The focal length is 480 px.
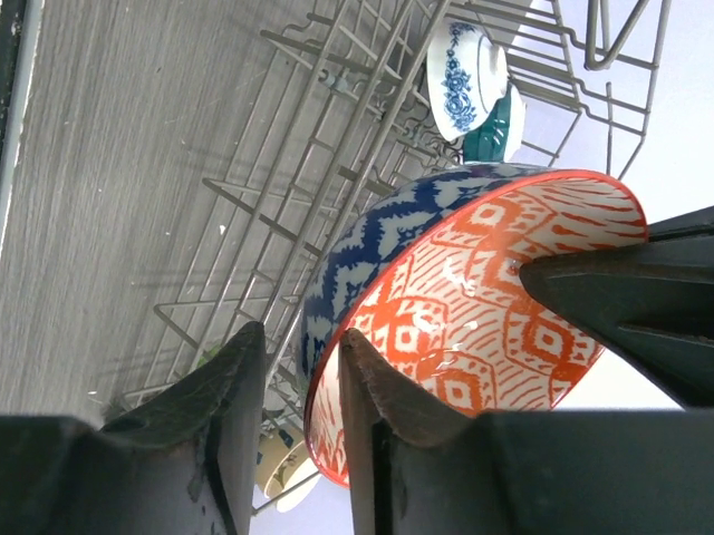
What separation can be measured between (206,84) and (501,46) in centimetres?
29.8

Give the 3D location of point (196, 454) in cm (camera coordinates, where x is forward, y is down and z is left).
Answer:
(5.6, 2.2, 1.9)

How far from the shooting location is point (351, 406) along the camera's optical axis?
99 mm

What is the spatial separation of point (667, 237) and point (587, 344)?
4.7 cm

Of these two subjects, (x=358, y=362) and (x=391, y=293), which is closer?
(x=358, y=362)

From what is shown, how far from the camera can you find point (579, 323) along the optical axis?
171mm

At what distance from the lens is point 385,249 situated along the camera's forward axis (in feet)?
0.374

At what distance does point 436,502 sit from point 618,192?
112 mm

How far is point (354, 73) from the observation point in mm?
488

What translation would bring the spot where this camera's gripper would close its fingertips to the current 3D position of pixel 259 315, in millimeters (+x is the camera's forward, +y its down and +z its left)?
(423, 38, 100)

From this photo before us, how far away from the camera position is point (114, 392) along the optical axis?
0.426 meters

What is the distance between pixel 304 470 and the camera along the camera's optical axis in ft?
2.358

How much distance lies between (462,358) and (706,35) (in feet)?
2.482

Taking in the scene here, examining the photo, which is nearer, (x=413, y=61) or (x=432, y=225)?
(x=432, y=225)

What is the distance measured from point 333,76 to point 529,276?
0.339 meters

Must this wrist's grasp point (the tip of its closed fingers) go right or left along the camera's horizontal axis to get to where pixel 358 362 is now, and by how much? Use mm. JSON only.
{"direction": "right", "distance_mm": 18}

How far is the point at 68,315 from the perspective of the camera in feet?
1.123

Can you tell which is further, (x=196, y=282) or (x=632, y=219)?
(x=196, y=282)

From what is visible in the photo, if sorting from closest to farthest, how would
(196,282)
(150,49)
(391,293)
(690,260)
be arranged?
(690,260)
(391,293)
(150,49)
(196,282)

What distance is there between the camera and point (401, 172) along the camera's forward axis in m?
0.684

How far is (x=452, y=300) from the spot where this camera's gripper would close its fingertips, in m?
0.073

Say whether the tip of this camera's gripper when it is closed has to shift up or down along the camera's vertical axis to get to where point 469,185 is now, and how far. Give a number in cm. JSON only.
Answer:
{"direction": "up", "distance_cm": 4.0}

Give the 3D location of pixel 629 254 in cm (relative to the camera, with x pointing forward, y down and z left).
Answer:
(14.9, -0.4, -7.9)

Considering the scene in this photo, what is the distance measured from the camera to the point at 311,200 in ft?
1.756

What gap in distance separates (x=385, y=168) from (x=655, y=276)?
51.8 centimetres

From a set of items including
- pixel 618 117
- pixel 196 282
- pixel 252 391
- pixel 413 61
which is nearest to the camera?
pixel 252 391

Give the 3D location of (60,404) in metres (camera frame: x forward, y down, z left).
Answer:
(0.378, 0.114, 0.247)
